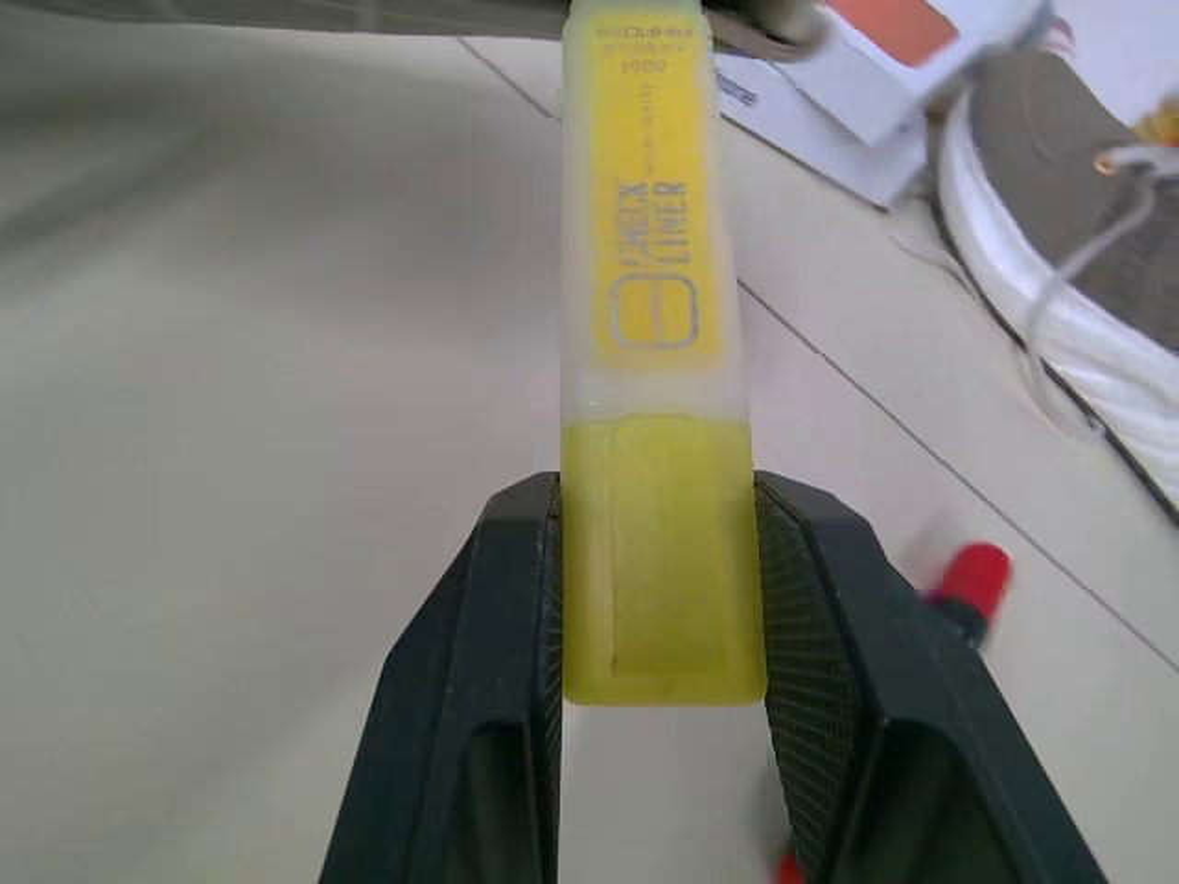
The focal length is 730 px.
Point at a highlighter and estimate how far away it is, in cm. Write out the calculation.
Position in the image: (645, 352)
Edges: (564, 354), (741, 352)
Span in pixels = sqrt((741 - 564)**2 + (354 - 352)**2) = 177 px
True span ~ 2.4 cm
Distance = focal length * true span / span in pixels = 730 * 2.4 / 177 = 9.9 cm
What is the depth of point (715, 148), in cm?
11.5
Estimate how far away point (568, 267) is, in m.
0.105
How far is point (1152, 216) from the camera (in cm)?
27.2
